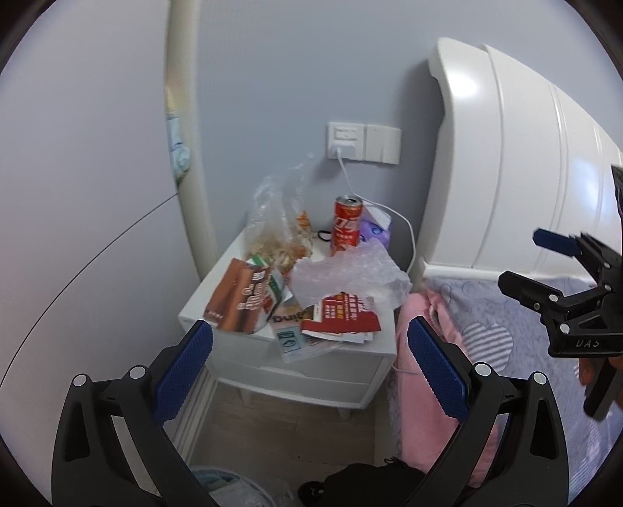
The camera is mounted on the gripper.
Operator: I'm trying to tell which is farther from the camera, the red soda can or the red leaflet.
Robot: the red soda can
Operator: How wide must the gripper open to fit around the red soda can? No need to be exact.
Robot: 5 centimetres
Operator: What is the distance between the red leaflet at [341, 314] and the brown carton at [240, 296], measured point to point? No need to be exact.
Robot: 18 centimetres
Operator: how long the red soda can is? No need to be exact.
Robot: 11 centimetres
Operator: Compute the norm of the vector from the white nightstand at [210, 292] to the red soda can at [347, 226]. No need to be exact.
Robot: 30 centimetres
